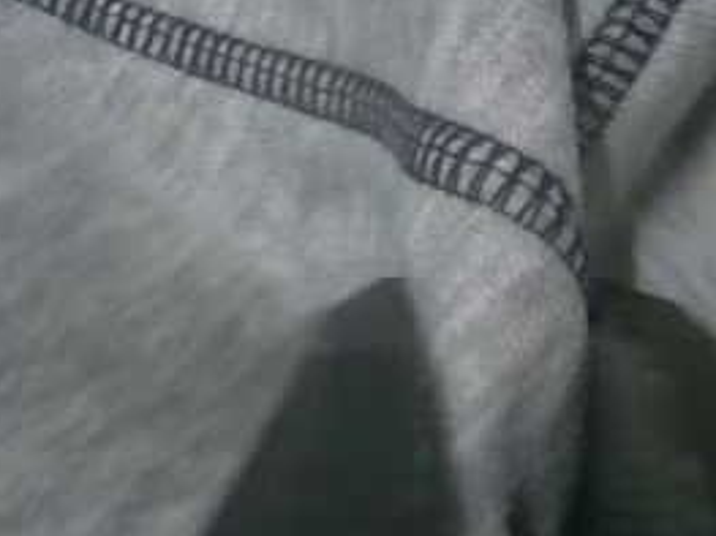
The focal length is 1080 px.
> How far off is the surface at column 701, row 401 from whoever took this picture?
approximately 8.1cm
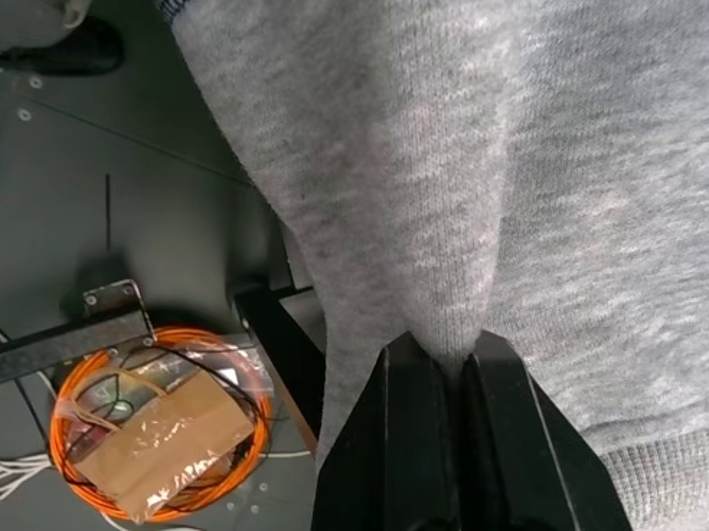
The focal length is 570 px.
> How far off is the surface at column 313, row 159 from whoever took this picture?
approximately 9.3cm
